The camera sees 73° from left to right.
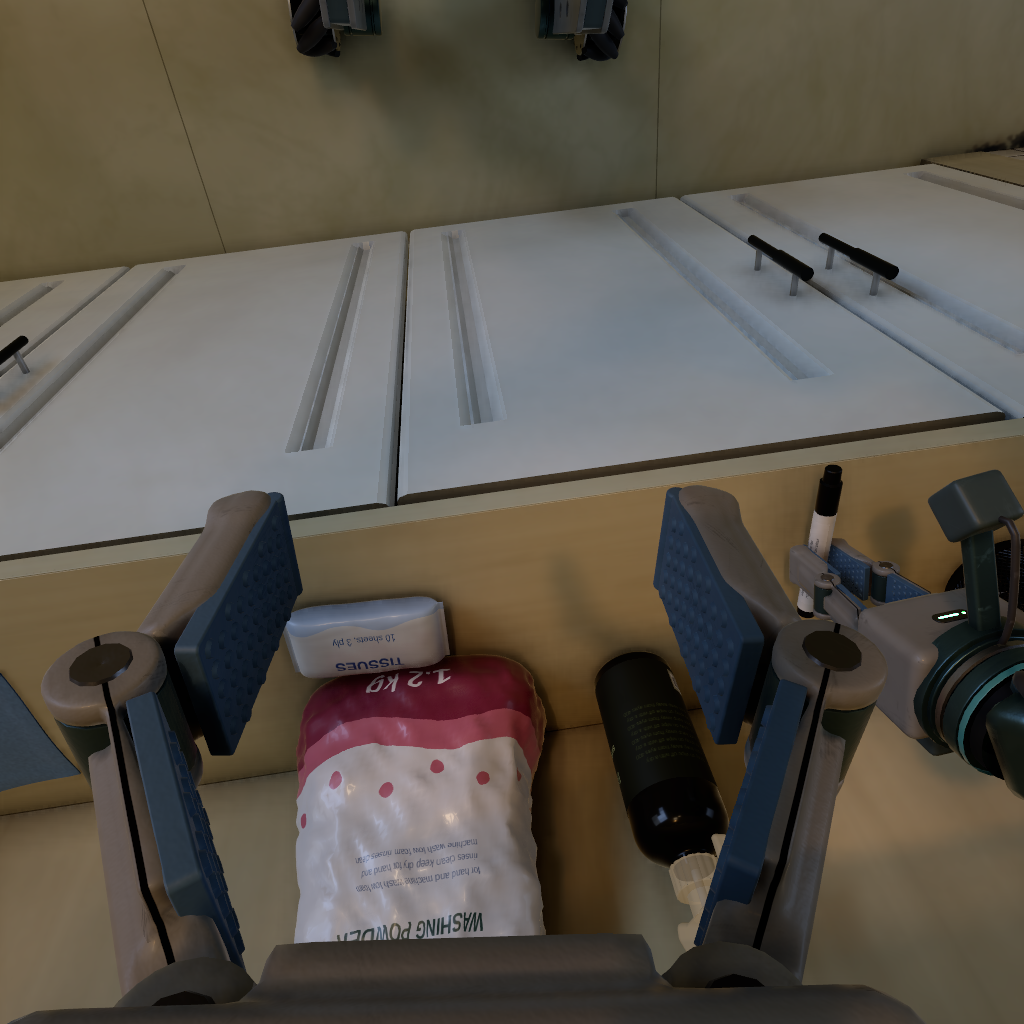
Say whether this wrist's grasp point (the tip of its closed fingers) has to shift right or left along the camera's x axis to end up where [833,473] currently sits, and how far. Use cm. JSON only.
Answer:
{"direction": "right", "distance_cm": 20.4}

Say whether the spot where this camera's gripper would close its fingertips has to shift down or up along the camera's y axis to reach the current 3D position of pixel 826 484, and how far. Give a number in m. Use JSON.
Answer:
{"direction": "up", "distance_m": 0.027}

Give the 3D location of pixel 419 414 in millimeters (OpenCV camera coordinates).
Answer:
(-77, -81, 569)

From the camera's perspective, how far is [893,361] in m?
0.565

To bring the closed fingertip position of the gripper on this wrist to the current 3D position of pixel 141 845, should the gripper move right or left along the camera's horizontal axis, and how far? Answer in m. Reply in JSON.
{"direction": "left", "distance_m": 0.033}

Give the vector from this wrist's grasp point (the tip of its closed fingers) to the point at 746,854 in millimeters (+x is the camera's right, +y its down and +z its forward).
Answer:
(32, 27, -63)

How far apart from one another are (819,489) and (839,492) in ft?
0.038

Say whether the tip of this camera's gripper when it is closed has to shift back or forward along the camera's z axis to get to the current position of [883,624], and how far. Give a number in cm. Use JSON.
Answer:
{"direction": "forward", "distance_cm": 21.1}

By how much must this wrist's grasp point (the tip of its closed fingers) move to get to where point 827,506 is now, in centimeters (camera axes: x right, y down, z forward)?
(20.5, -1.3, 29.6)

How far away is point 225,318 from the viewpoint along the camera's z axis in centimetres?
82.3

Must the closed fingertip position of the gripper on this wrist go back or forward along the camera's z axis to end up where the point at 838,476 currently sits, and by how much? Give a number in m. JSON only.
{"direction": "forward", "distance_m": 0.285}

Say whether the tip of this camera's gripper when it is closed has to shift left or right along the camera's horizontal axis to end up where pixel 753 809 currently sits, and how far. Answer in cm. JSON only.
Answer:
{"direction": "right", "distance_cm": 3.4}

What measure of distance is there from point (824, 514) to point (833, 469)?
3.1cm

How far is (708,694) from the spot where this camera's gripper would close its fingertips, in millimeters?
50

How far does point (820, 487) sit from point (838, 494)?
0.011 m

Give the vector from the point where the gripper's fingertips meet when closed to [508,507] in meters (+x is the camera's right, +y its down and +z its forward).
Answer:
(0.004, -0.013, 0.317)

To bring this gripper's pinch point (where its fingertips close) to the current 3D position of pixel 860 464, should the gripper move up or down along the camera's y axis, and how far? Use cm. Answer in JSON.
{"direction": "up", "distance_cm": 4.2}

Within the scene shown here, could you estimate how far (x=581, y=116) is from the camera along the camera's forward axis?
1.078 metres

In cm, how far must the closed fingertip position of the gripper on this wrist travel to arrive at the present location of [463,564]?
34.2

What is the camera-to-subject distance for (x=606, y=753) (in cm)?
56.9
